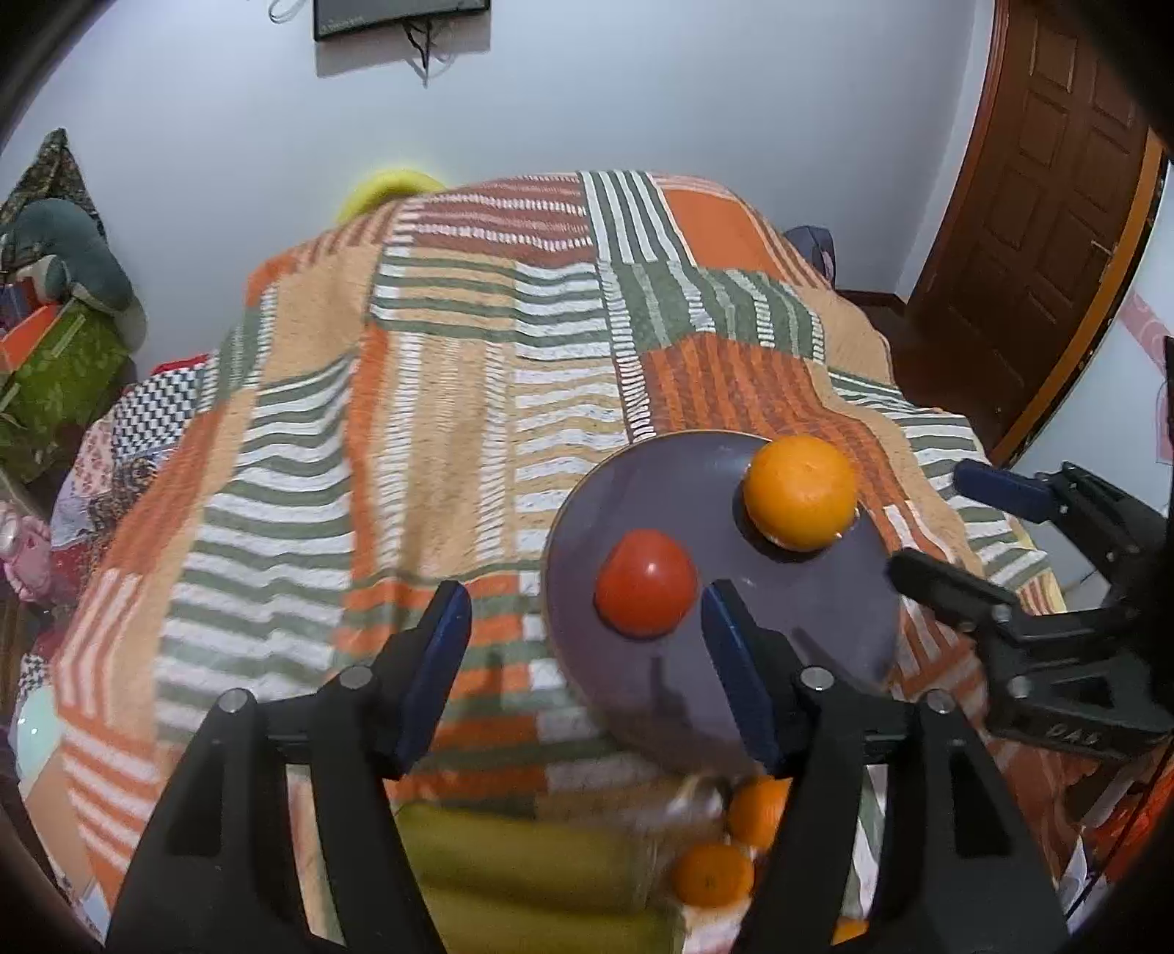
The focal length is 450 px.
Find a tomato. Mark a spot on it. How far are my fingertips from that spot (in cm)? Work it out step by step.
Where the fingertips would meet: at (587, 591), depth ≈ 13.1 cm
Tomato: at (646, 582), depth ≈ 18.0 cm
Forward = object depth − fingertip depth = 18.0 − 13.1 = 4.9 cm
Right of the fingertips ≈ 2.4 cm
Down from the fingertips ≈ 1.0 cm
Distance = √(forward² + right² + down²) = √(4.9² + 2.4² + 1.0²) = 5.5 cm
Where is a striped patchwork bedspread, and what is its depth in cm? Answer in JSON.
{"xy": [441, 412], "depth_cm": 27.3}
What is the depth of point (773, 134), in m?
0.992
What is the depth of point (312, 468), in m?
0.263
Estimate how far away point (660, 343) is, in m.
0.345
